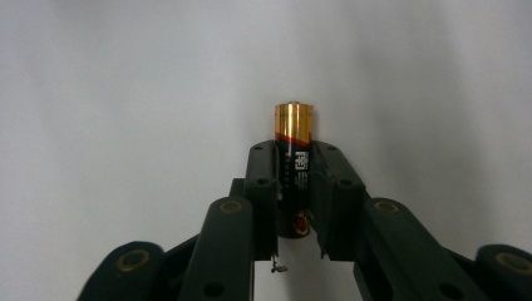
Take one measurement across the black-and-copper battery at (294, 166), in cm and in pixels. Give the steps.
Actual size: about 4.5 cm
Endpoints: (294, 102), (294, 237)
Apparent size = 237 - 102 = 135 px
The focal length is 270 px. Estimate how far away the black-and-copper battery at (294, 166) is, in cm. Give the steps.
Distance = focal length * actual size / apparent size = 270 * 4.5 / 135 = 9.0 cm
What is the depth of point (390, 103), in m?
0.111
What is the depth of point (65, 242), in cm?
12.0
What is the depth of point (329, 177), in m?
0.075
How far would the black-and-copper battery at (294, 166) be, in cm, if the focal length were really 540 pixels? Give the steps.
Distance = focal length * actual size / apparent size = 540 * 4.5 / 135 = 18.0 cm
